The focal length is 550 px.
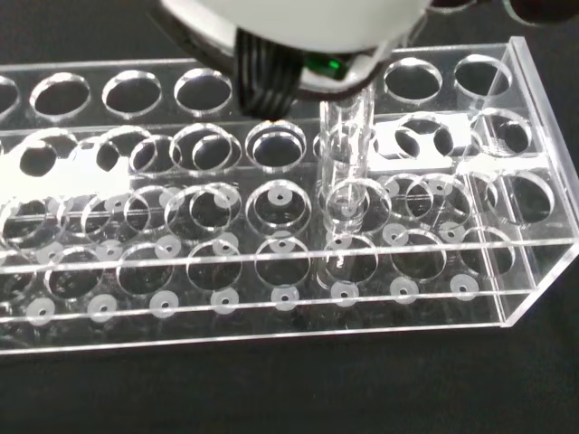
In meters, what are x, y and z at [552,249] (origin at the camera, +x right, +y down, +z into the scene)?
(0.079, 0.010, 0.169)

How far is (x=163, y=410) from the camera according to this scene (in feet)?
0.667

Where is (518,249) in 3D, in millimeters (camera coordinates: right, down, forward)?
(76, 11, 188)

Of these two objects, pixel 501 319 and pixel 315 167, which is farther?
pixel 501 319

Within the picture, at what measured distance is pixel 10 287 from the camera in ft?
0.712

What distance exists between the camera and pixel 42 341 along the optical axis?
21.6cm

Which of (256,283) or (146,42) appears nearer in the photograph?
(256,283)

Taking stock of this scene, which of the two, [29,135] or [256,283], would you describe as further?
[256,283]

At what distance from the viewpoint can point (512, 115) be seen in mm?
183

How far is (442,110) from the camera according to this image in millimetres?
186

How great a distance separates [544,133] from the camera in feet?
0.569

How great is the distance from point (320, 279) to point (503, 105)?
89 mm

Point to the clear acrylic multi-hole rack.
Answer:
[271, 312]

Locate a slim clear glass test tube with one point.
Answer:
(348, 173)

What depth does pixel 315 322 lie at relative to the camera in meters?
0.218

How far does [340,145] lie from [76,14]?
0.718 ft

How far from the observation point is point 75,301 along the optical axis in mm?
215

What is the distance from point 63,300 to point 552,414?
0.187 meters

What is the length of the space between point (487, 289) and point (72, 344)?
0.159 meters
